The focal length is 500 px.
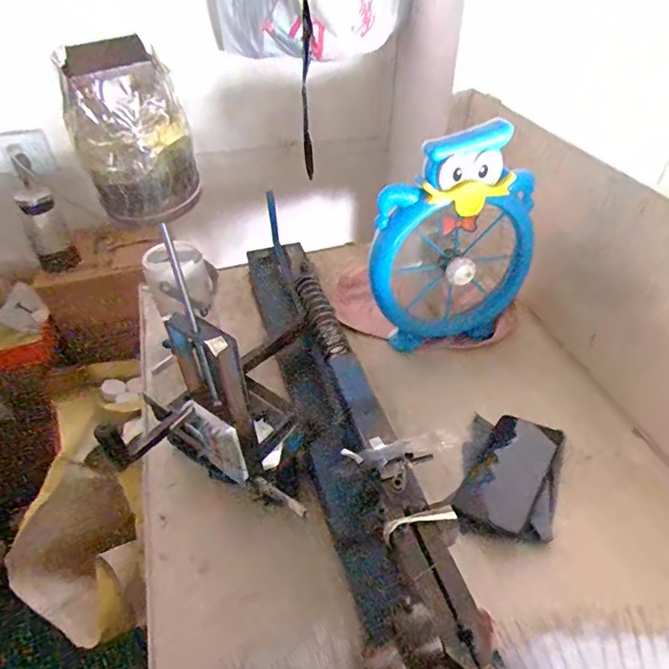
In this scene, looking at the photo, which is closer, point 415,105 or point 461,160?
point 461,160

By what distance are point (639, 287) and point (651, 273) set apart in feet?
0.09

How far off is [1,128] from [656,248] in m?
1.20

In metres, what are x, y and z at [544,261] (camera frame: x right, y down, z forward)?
(0.306, -0.107, 0.724)

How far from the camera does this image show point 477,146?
58.5 centimetres

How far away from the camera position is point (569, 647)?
1.254 feet

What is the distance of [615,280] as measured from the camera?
64.3cm

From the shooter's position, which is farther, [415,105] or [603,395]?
[415,105]

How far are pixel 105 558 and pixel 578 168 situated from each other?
77.3cm

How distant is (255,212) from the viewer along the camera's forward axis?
4.348 ft

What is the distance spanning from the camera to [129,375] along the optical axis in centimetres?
113.5

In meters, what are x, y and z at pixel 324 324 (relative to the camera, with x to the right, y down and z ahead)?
(-0.012, -0.012, 0.570)

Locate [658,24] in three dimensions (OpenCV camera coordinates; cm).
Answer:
(82.2, -78.4, 125.7)

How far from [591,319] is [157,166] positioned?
2.028 feet

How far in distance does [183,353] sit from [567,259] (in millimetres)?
540

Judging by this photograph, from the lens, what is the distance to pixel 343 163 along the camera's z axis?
1.26 metres

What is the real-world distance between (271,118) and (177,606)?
1118mm

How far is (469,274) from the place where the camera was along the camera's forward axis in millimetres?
669

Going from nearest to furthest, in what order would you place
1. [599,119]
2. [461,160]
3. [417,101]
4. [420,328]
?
[461,160] < [420,328] < [417,101] < [599,119]

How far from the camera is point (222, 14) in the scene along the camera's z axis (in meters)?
0.86

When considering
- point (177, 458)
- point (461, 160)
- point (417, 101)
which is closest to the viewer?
point (461, 160)

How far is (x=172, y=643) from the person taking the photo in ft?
1.57

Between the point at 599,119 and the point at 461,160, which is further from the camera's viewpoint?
the point at 599,119
